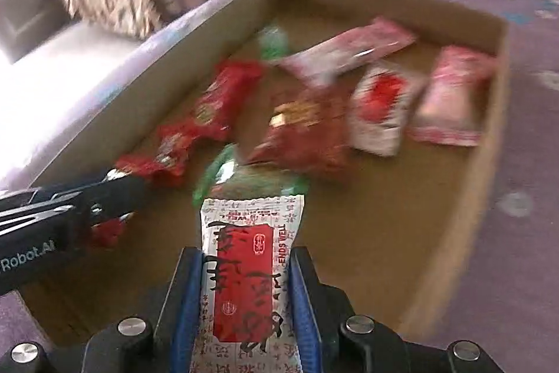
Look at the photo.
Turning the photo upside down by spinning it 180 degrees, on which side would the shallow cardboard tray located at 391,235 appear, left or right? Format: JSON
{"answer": "left"}
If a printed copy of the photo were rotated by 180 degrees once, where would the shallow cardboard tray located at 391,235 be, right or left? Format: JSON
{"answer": "left"}
